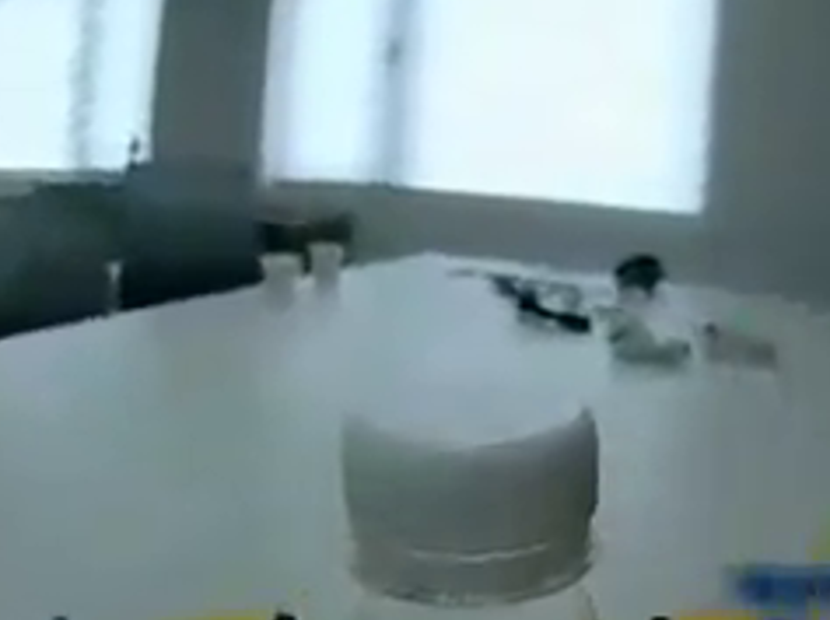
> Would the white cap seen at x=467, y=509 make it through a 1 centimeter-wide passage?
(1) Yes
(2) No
(2)
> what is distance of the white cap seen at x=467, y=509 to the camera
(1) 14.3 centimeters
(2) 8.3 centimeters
(2)
